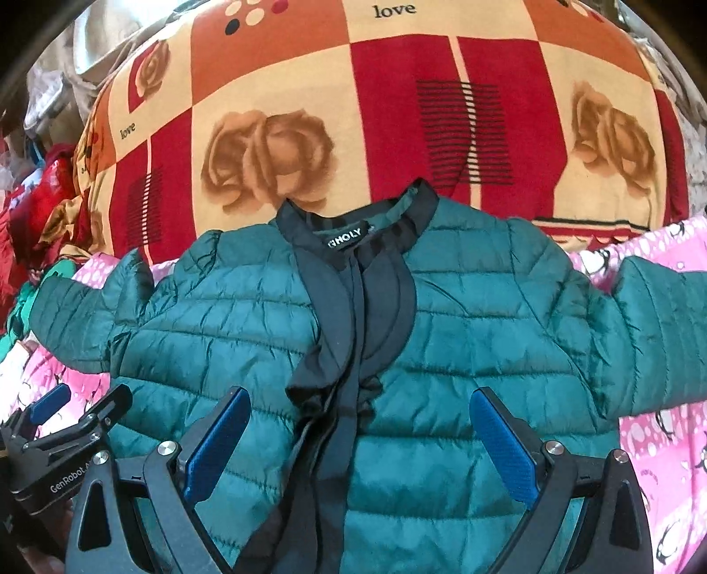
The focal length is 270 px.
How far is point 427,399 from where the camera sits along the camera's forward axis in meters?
0.165

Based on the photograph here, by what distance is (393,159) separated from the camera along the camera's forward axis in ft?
0.897

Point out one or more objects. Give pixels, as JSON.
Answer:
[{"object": "jacket", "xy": [589, 401]}]

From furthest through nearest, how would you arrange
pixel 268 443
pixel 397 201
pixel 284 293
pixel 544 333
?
pixel 397 201
pixel 284 293
pixel 544 333
pixel 268 443

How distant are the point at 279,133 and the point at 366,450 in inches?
13.71

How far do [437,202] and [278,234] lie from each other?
17.9cm

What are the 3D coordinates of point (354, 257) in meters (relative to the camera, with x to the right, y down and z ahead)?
(-0.002, -0.052, 0.253)

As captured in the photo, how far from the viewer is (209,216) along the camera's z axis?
13.12 inches

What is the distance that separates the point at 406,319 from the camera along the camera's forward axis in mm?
209

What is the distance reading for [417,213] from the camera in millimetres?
264

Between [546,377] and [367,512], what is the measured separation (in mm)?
152

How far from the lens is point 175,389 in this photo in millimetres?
176

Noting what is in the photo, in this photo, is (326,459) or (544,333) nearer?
(326,459)

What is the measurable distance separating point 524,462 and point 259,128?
398mm

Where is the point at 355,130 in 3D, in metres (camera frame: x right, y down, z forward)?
(-0.001, -0.212, 0.267)

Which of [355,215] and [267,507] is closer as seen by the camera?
[267,507]

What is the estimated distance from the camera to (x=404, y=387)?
0.173 metres

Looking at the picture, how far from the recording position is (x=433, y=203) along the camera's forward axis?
0.853 ft
